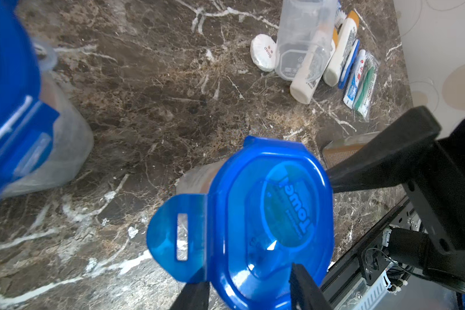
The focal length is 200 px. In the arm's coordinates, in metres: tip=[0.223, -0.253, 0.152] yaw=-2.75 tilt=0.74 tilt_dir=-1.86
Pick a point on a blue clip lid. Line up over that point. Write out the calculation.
Blue clip lid: at (260, 224)
Spot straight below the gripper: (249, 276)
Gap right in the picture ≈ 0.003 m
Gap up in the picture ≈ 0.024 m
Picture right, in the arm's axes = (cos(yaw), sin(yaw)) = (cos(-2.75), sin(-2.75)) = (-0.924, -0.382)
Picture up, in the arm's axes = (-sin(yaw), cos(yaw)) = (0.382, -0.924)
Move = gap right * picture right + gap up * picture up = 0.003 * (-0.924, -0.382) + 0.024 * (0.382, -0.924) = (0.006, -0.023) m
Target = tip + move = (0.223, -0.253) + (0.006, -0.023) = (0.229, -0.276) m
Length of the move = sqrt(0.006^2 + (-0.023)^2) = 0.024 m
Lined up before moving (within 0.02 m)? 0.024 >= 0.02, so no
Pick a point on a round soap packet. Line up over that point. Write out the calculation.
Round soap packet: at (262, 46)
Spot straight below the gripper: (249, 276)
Gap right in the picture ≈ 0.092 m
Gap up in the picture ≈ 0.216 m
Picture right, in the arm's axes = (cos(yaw), sin(yaw)) = (cos(-2.75), sin(-2.75)) = (-0.924, -0.382)
Picture up, in the arm's axes = (-sin(yaw), cos(yaw)) = (0.382, -0.924)
Move = gap right * picture right + gap up * picture up = 0.092 * (-0.924, -0.382) + 0.216 * (0.382, -0.924) = (-0.002, -0.235) m
Target = tip + move = (0.223, -0.253) + (-0.002, -0.235) = (0.221, -0.488) m
Length of the move = sqrt((-0.002)^2 + (-0.235)^2) = 0.235 m
Lined up before moving (within 0.02 m)? 0.235 >= 0.02, so no
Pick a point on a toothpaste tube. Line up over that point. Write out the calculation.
Toothpaste tube: at (351, 90)
Spot straight below the gripper: (249, 276)
Gap right in the picture ≈ 0.293 m
Gap up in the picture ≈ 0.204 m
Picture right, in the arm's axes = (cos(yaw), sin(yaw)) = (cos(-2.75), sin(-2.75)) = (-0.924, -0.382)
Picture up, in the arm's axes = (-sin(yaw), cos(yaw)) = (0.382, -0.924)
Move = gap right * picture right + gap up * picture up = 0.293 * (-0.924, -0.382) + 0.204 * (0.382, -0.924) = (-0.193, -0.300) m
Target = tip + move = (0.223, -0.253) + (-0.193, -0.300) = (0.030, -0.553) m
Length of the move = sqrt((-0.193)^2 + (-0.300)^2) = 0.357 m
Lined up before moving (within 0.02 m)? 0.357 >= 0.02, so no
